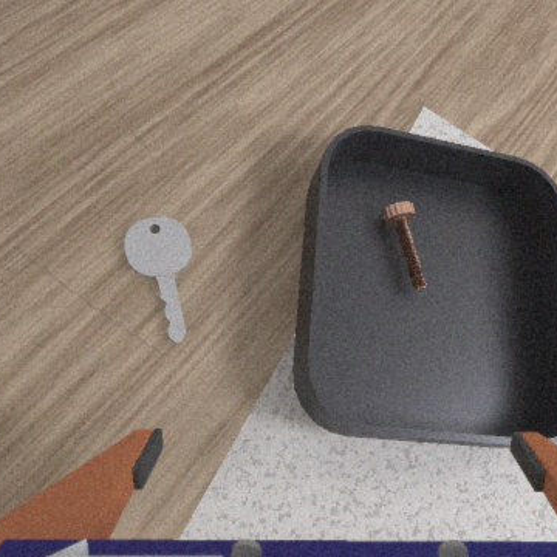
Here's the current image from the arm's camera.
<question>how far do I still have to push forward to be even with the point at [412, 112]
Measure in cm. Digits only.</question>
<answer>14.8</answer>
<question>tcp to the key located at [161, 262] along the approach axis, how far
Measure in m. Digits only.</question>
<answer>0.070</answer>
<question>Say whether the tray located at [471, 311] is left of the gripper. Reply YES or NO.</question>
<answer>NO</answer>
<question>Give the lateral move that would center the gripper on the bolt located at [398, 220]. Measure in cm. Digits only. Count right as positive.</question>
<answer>+2.9</answer>
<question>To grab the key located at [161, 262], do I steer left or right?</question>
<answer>left</answer>
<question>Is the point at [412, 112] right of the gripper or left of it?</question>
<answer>right</answer>
